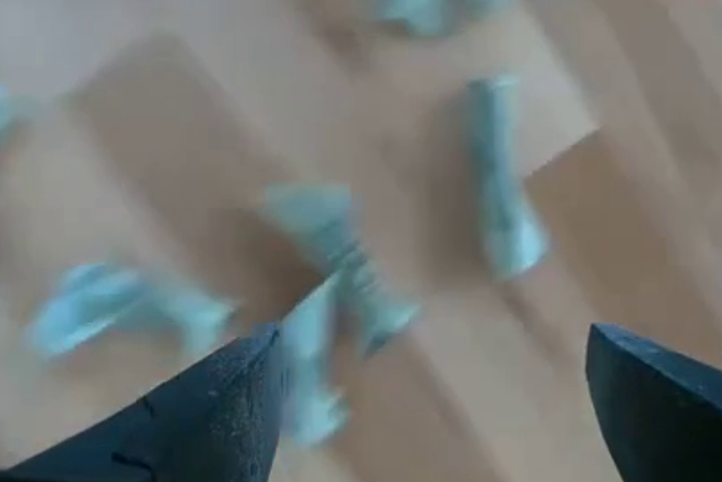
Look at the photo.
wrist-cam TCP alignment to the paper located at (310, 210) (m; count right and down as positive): -0.035, -0.002
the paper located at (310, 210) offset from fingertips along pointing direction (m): 0.078
